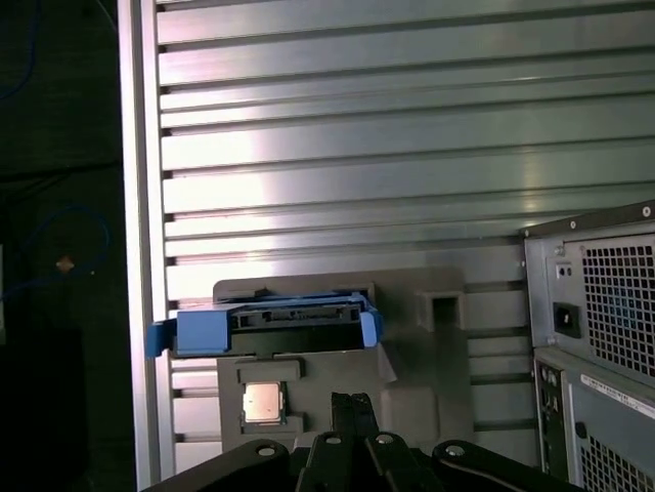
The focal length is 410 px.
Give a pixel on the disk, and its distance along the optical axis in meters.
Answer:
(271,326), 0.204 meters

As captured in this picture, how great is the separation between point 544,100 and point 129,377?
123.9 centimetres

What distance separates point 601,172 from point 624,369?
0.185 meters

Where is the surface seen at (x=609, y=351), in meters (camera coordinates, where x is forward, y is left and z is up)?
(0.258, -0.182, -0.065)

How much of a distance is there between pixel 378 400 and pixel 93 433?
1.183 meters

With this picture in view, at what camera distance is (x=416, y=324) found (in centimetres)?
34.6

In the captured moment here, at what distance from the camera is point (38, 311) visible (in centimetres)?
120.4

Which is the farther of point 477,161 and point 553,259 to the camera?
point 477,161

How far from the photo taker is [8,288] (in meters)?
1.196

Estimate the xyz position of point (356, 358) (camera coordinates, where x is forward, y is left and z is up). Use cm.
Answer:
(34.6, -2.5, -9.2)

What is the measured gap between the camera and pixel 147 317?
0.368 metres

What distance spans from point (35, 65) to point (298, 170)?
134.9 centimetres

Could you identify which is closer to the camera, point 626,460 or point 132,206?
point 626,460

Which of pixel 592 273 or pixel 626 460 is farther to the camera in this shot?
pixel 592 273

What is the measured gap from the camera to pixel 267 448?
0.108 m

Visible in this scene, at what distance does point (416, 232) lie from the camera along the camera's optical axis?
355mm

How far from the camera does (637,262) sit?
0.232 meters

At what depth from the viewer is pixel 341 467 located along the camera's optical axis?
0.305 feet
